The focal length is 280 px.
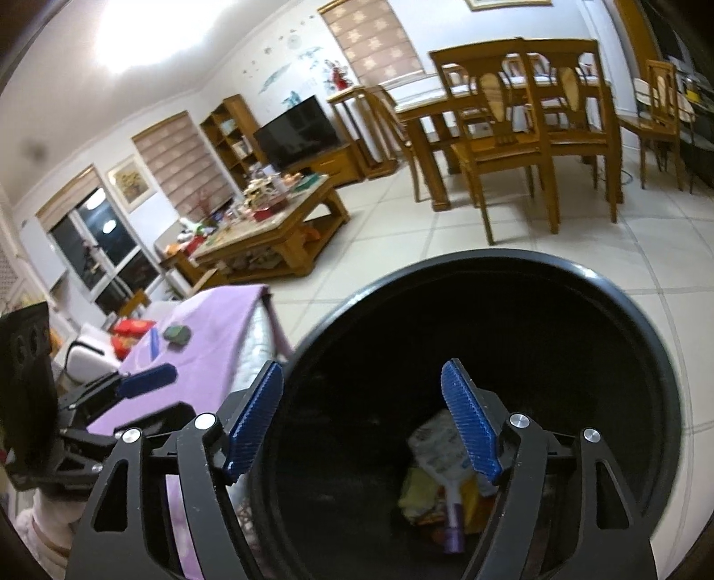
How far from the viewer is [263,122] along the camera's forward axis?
328.6cm

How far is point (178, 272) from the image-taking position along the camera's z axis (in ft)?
8.806

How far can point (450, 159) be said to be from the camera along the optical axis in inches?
84.30

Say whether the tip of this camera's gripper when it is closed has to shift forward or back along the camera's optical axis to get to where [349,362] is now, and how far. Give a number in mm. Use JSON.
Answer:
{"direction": "forward", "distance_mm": 116}

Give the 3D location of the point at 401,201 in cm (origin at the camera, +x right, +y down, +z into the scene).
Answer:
(35.5, -81.3, 215.1)

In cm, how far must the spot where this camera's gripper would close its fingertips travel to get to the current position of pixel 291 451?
12.4

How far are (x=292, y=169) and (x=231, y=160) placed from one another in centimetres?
132.2

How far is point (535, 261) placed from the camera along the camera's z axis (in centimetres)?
17.3

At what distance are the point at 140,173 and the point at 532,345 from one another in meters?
4.237

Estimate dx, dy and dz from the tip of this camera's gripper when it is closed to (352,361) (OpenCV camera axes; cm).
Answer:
(-0.6, 1.9, 11.6)

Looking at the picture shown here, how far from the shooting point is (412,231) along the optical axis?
1742 mm

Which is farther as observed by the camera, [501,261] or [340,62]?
[340,62]

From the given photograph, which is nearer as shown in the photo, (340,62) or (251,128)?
(340,62)

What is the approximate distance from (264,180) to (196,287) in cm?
143.7

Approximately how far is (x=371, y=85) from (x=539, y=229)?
2.639 m

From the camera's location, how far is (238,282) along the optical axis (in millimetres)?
2304

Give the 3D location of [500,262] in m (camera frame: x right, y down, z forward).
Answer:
(0.109, -0.029, 0.191)

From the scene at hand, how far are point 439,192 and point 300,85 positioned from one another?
2.638 meters

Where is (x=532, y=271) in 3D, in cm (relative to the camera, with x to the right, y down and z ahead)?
(13.0, -2.2, 17.7)

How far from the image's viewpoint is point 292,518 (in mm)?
158

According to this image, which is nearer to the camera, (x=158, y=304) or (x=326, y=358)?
(x=326, y=358)

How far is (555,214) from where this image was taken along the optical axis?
1.117 m

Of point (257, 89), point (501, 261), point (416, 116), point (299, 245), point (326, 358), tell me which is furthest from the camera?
point (257, 89)

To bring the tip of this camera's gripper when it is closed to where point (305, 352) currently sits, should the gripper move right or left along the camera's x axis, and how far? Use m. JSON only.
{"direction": "left", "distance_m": 0.044}

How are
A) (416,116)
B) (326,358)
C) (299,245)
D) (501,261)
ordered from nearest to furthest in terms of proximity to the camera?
(501,261) → (326,358) → (416,116) → (299,245)

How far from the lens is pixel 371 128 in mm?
2642

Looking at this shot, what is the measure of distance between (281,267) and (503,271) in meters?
1.901
